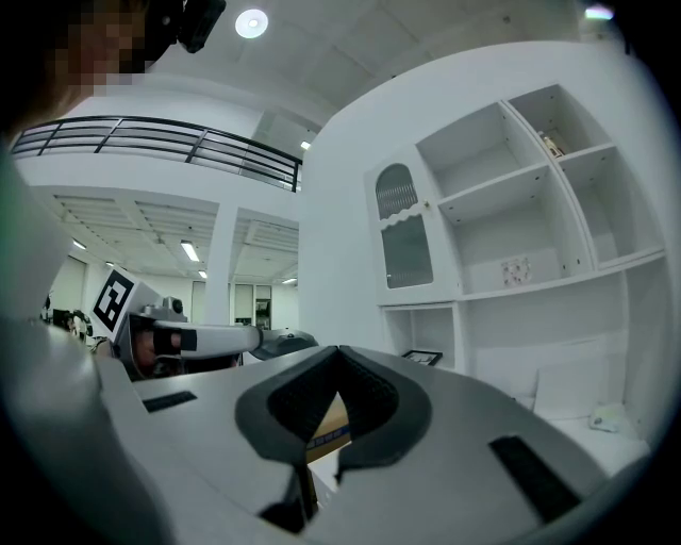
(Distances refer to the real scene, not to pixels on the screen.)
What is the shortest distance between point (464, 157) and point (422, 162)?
0.28 m

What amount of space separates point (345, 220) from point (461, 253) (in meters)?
0.88

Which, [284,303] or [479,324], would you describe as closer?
[479,324]

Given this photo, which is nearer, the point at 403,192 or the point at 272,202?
the point at 403,192

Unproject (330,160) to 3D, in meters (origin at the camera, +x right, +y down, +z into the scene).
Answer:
(-0.123, -1.223, 1.615)

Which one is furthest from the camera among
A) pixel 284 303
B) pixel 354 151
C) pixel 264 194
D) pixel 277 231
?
pixel 284 303

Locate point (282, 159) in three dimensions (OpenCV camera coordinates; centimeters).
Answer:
(-99.3, -185.2, 232.8)

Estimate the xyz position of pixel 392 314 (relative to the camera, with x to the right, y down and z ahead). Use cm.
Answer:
(20.7, 18.7, 62.6)

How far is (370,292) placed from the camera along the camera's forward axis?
0.99 meters

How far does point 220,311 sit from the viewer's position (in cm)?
130.9

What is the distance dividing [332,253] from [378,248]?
2.447 feet

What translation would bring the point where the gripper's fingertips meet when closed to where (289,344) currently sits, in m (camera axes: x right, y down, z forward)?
(-0.312, 0.419, 0.817)

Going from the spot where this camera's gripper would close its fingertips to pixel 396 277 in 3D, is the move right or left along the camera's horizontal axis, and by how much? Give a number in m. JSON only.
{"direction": "right", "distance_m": 0.210}

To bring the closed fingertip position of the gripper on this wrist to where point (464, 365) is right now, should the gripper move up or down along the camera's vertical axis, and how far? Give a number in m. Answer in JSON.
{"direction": "down", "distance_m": 0.246}

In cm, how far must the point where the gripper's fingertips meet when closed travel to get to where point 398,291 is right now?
49.7

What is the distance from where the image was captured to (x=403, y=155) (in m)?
0.57

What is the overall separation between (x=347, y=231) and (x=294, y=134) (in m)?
4.57

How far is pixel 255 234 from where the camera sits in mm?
2480

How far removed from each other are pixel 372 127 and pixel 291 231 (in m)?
1.93

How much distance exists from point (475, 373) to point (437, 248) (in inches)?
21.42

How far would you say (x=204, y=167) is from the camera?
51.81 inches

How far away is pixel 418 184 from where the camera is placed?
1.702ft

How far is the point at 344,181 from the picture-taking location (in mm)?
1345

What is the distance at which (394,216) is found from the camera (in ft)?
1.96

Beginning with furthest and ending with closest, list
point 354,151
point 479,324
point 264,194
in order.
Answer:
point 264,194, point 354,151, point 479,324

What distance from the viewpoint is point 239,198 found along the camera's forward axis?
1.58 meters

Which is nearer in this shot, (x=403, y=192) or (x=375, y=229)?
(x=403, y=192)
